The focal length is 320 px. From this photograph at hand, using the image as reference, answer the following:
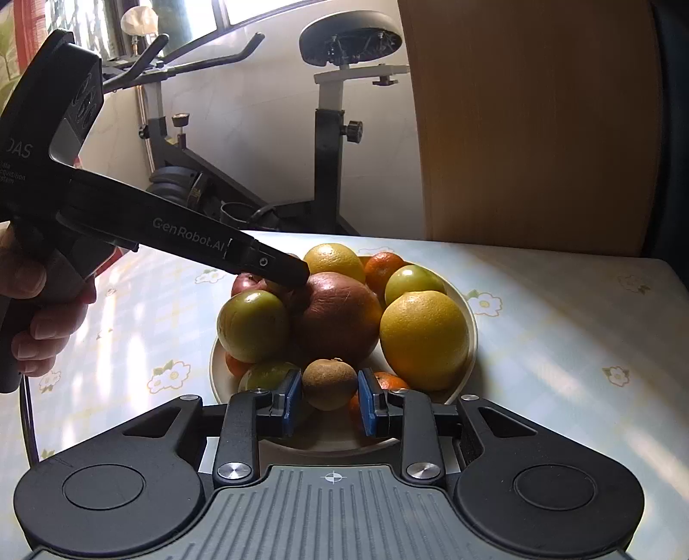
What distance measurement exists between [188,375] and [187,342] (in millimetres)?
45

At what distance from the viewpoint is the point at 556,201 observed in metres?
0.29

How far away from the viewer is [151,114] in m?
0.76

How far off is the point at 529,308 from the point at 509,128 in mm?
194

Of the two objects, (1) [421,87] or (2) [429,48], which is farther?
(1) [421,87]

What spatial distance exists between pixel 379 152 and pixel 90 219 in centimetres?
96.2

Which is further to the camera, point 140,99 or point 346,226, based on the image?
point 140,99

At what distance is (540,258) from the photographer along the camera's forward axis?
29.8 centimetres

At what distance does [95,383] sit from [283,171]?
978mm

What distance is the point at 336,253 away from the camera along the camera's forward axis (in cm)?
26.0

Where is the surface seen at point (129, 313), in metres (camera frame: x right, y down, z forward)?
(-0.259, 0.015, 0.358)

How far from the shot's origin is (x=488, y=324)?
0.786 ft

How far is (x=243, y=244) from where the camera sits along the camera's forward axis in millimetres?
138

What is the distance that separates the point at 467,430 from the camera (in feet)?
0.25

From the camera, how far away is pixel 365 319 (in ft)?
0.64

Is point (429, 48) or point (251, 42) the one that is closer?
point (429, 48)

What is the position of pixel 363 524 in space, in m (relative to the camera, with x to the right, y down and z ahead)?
(0.006, 0.037, 0.044)

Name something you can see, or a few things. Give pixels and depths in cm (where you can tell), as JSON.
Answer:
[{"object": "exercise bike", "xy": [327, 129], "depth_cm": 64.8}, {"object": "cream plate", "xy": [471, 321]}, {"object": "flowered tablecloth", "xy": [560, 323], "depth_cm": 21.9}, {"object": "big reddish fruit", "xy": [338, 316], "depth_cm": 19.1}]
